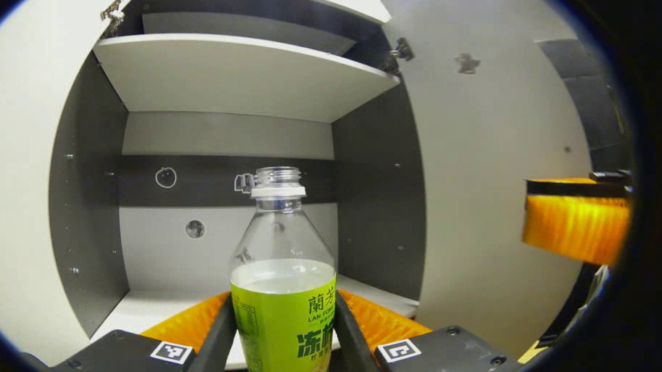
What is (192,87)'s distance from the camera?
0.323m

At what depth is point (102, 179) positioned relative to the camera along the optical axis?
9.38 inches

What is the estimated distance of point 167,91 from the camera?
31.0 centimetres

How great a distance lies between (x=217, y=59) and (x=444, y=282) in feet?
1.628

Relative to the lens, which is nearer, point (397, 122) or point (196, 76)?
point (196, 76)

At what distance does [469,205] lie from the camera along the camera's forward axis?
269 mm

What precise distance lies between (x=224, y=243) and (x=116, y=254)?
228 millimetres

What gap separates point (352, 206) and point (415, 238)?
0.635 ft

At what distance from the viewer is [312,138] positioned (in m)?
0.553

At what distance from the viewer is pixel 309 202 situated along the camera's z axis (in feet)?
1.735

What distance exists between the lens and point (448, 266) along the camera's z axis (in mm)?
285

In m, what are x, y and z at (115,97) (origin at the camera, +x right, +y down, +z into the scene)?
(-0.375, -0.187, 0.251)

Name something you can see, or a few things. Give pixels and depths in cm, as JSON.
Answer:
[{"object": "bottle", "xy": [283, 296], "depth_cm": 10.0}, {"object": "cabinet", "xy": [248, 72], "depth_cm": 31.5}]

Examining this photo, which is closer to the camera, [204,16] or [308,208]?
[204,16]

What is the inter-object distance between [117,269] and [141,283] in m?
0.072

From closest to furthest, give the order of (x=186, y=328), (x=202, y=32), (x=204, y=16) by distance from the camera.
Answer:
(x=186, y=328) < (x=204, y=16) < (x=202, y=32)

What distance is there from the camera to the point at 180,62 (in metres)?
0.243

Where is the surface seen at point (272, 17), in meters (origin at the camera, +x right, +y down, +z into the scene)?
(-0.094, -0.387, 0.339)
